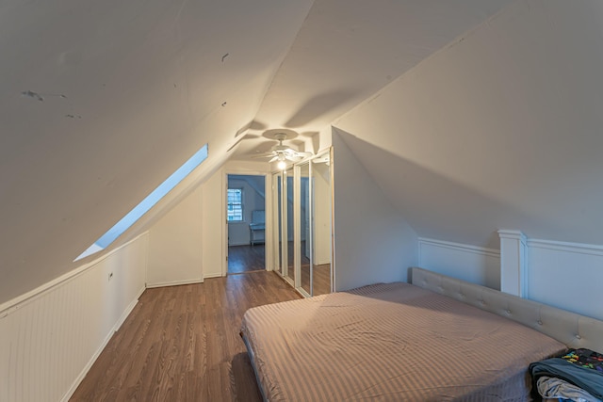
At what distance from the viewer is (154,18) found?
1.64ft

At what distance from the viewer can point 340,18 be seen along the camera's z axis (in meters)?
1.19

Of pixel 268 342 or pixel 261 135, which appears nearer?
pixel 268 342

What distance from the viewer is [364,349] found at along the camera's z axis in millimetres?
1746

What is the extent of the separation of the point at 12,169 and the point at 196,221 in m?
3.99

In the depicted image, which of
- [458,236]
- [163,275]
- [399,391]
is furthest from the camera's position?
[163,275]

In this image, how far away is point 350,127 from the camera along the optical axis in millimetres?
2576

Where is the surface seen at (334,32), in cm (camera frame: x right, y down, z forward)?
(16, -83, 129)

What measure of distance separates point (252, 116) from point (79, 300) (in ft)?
6.42

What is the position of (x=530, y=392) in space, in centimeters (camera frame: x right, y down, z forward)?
(138, 115, 158)

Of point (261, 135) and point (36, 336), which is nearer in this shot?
point (36, 336)

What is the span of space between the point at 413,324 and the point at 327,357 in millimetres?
864

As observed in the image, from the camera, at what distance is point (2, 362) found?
1224 mm

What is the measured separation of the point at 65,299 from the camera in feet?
5.76

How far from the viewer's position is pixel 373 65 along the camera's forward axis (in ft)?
5.26

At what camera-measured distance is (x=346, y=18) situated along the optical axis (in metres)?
1.19

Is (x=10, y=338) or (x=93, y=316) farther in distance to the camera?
(x=93, y=316)

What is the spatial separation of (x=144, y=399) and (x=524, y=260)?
10.3 feet

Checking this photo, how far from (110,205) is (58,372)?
4.14 ft

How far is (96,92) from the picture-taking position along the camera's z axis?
1.78 feet

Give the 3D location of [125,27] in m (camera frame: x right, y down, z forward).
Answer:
(-0.31, -0.30, 0.46)

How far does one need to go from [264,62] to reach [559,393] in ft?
7.59

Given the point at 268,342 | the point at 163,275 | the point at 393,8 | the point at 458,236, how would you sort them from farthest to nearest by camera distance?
the point at 163,275 → the point at 458,236 → the point at 268,342 → the point at 393,8
